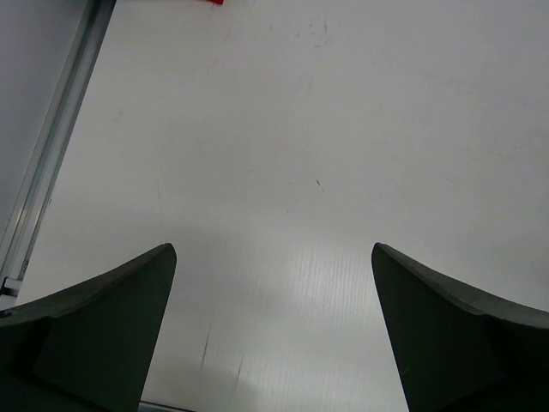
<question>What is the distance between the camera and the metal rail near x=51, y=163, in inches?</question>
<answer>I'd estimate 15.2 inches.</answer>
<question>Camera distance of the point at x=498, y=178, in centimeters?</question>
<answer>Maybe 41.6 centimeters.</answer>
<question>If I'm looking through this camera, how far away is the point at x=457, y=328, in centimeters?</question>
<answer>Around 7.9 centimeters.</answer>
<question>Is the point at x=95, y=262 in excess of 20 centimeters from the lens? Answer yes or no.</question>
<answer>yes</answer>
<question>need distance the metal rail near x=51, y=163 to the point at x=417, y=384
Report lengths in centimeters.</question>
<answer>About 42.8 centimeters, straight-line.</answer>
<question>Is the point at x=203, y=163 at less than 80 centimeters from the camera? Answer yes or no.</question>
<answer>yes</answer>
